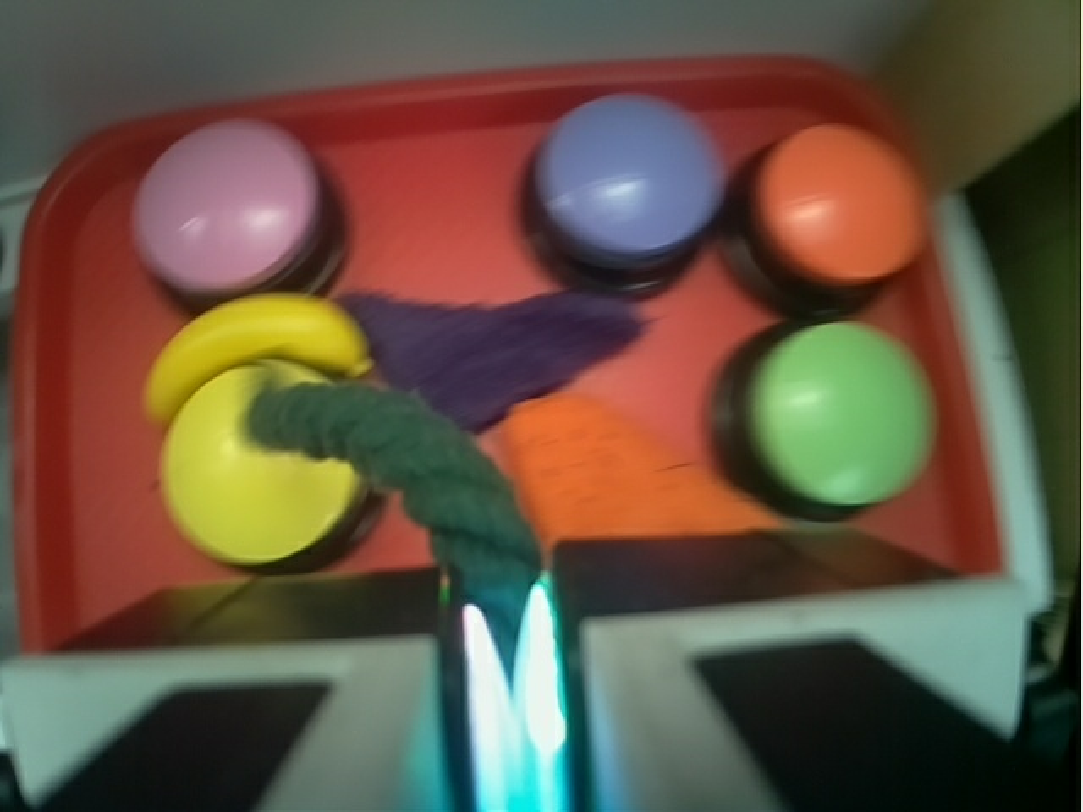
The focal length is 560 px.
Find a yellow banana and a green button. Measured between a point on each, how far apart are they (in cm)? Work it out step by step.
Yellow banana: at (310, 330), depth ≈ 20.9 cm
Green button: at (843, 418), depth ≈ 20.8 cm
Difference across the image ≈ 20.5 cm
Depth difference = 20.9 − 20.8 = 0.1 cm
Distance = √(difference across the image² + depth difference²) = √(20.5² + 0.1²) = 20.5 cm
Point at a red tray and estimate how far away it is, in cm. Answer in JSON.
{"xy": [423, 159], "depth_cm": 25.2}
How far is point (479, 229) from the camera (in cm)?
24.7
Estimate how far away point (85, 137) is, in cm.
24.1
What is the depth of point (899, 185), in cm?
23.2
